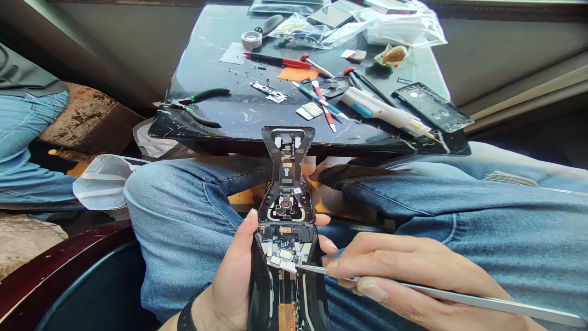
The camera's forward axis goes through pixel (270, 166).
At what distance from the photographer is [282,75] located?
29.6 centimetres

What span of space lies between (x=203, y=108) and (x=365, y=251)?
349 millimetres

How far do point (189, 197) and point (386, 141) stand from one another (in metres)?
0.375

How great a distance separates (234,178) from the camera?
0.346m

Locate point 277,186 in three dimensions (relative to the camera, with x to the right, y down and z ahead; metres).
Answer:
(0.009, 0.034, 0.182)

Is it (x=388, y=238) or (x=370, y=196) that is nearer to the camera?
(x=388, y=238)

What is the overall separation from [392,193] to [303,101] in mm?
290

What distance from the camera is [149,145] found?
0.767 metres

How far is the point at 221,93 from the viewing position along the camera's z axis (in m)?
0.280

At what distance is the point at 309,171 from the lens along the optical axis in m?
0.512

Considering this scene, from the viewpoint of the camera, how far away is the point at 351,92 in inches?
10.01

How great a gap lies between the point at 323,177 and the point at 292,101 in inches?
11.97

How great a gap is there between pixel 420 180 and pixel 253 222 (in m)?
0.319

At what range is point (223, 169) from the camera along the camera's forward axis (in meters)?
0.342

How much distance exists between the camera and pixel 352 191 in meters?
0.364

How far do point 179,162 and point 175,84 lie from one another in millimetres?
205

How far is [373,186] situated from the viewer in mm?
314

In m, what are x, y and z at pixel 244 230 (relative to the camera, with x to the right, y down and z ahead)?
(-0.029, 0.097, 0.161)

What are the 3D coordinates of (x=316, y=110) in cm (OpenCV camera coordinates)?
(8.7, -13.6, 26.5)
